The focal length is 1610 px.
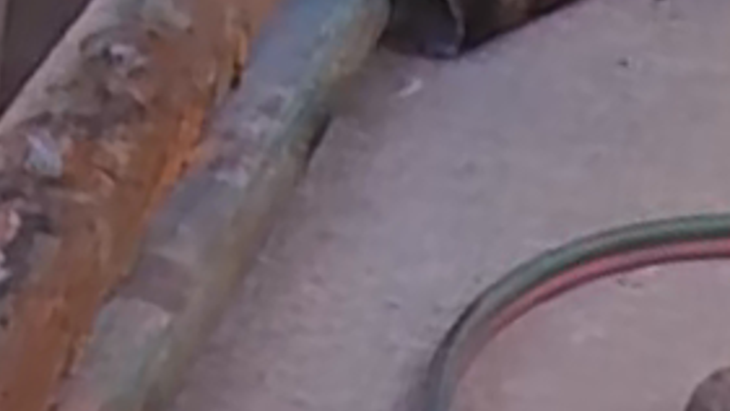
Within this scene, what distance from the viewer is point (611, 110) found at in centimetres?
99.5

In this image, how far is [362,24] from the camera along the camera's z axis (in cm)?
101.6

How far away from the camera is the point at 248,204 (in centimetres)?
85.0

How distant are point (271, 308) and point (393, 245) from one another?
85 millimetres

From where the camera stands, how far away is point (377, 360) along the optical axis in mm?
813

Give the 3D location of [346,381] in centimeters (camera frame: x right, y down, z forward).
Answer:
(-0.9, 8.7, 80.2)

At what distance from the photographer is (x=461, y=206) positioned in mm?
924

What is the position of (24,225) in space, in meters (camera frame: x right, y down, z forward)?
(-0.103, 0.006, 0.496)

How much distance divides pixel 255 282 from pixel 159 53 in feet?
1.019

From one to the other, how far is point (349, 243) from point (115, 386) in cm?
20.9

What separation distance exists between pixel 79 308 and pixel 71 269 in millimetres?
12

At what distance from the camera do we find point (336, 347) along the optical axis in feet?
2.704

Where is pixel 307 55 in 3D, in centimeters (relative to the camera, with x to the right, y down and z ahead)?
(-3.4, -8.9, 96.0)

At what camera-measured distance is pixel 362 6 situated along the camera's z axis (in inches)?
40.32

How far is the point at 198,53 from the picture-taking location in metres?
0.594

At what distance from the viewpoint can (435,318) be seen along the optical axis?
836 mm

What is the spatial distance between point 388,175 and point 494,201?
0.222ft

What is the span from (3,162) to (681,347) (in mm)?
404
